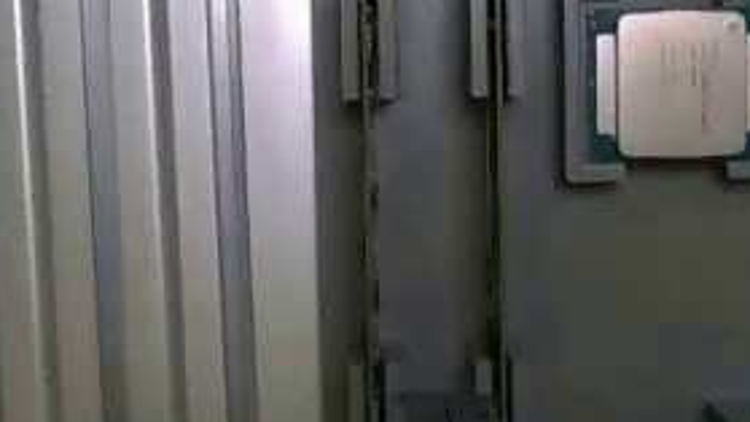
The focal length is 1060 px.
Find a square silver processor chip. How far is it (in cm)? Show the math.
Location: (684, 87)
Edge pixels: (684, 12), (684, 157)
Apparent size = 157 - 12 = 145 px
Real size ≈ 4.2 cm
Distance from the camera = focal length × real size / apparent size = 1060 × 4.2 / 145 = 30.7 cm
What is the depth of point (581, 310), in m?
0.32
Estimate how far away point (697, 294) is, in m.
0.32
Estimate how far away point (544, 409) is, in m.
0.32
